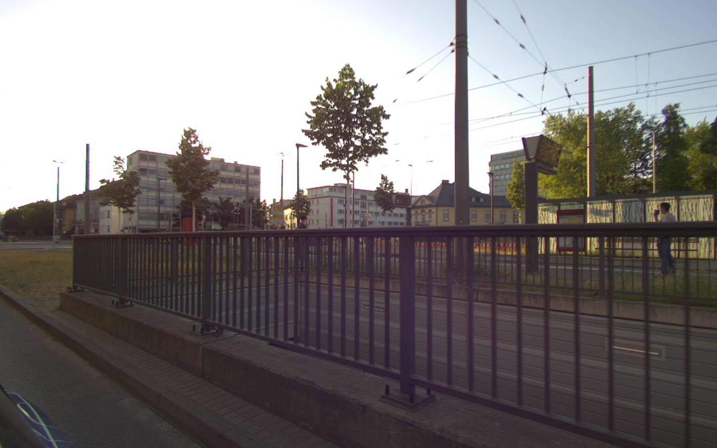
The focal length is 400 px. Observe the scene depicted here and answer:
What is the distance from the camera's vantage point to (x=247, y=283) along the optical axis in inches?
379

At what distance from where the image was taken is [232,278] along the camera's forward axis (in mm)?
11491

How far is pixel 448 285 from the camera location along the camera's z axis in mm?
7902

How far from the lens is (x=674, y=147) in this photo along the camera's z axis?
51365 mm

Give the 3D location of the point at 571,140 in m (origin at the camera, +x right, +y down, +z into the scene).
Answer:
(31.52, -11.95, 59.04)

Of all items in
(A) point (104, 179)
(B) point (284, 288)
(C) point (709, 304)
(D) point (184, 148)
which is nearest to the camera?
(C) point (709, 304)

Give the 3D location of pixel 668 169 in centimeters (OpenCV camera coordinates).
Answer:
(3887, -667, 4996)

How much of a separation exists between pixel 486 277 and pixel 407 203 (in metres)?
17.4

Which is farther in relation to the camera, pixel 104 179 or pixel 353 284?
pixel 104 179

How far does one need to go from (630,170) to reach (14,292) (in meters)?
74.7

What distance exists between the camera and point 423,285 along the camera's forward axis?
8203 millimetres

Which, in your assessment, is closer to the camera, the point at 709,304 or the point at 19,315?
the point at 709,304

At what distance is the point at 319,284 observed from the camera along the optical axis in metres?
10.4

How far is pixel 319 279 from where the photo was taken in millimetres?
10347

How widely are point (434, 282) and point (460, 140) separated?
3.47 metres

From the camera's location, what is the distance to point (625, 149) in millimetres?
59494

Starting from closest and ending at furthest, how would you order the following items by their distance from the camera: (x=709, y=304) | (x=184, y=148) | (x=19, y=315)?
(x=709, y=304) < (x=19, y=315) < (x=184, y=148)

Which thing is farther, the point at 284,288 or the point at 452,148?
the point at 284,288

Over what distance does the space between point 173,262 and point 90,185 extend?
1311 inches

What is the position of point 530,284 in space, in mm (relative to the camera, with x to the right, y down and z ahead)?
(3442, 1182, 7979)

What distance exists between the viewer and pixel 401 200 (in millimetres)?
25846

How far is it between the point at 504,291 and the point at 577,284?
1.89 m

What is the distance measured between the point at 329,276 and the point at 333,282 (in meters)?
0.17
